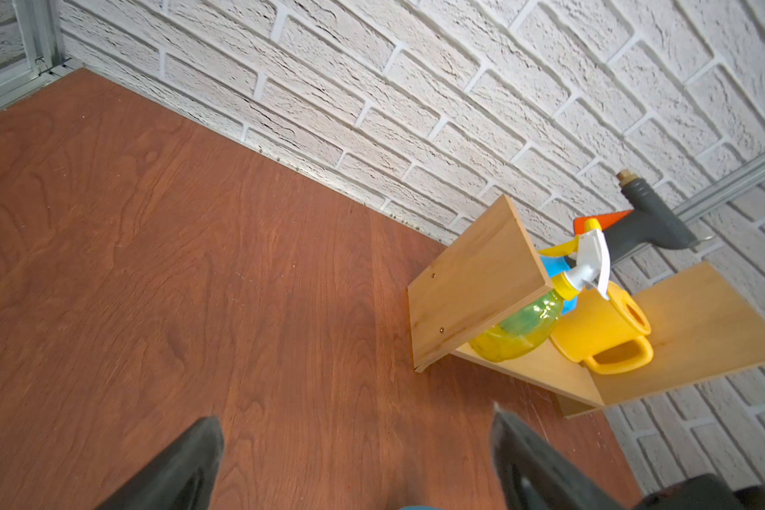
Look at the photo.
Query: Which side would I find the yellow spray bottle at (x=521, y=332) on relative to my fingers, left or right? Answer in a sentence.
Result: Relative to the end effector, the yellow spray bottle at (x=521, y=332) falls on the right.
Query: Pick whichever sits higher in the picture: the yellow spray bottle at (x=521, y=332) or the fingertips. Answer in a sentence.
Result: In the picture, the yellow spray bottle at (x=521, y=332) appears higher than the fingertips.
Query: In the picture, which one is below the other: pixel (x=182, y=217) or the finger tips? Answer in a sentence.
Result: In the picture, the finger tips are below pixel (x=182, y=217).
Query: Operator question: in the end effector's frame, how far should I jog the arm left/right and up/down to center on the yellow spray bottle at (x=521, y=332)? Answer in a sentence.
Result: It's 20.4 centimeters right and 15.0 centimeters down in the gripper's frame.
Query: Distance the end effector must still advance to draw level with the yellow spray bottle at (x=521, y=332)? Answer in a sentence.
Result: In the pointing direction, the distance still to close between the jaws and the yellow spray bottle at (x=521, y=332) is 22.3 centimeters.
